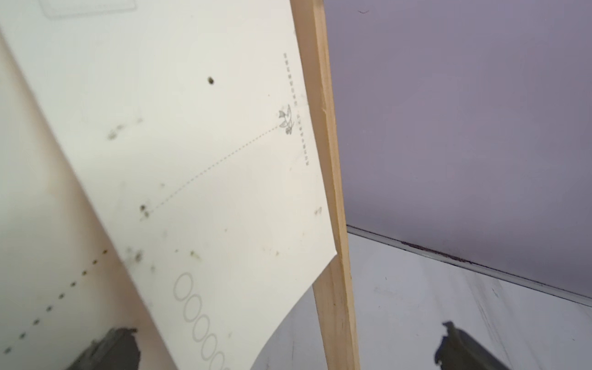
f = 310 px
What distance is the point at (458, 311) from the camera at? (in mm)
Depth: 472 millimeters.
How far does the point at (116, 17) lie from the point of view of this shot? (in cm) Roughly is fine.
I'd say 8 centimeters.
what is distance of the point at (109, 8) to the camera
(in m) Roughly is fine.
Somewhere near 0.07 meters.
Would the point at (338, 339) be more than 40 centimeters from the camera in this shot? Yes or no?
No.
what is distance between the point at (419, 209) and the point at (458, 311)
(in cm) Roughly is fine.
approx 19 centimeters
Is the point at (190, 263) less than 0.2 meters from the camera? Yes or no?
Yes.
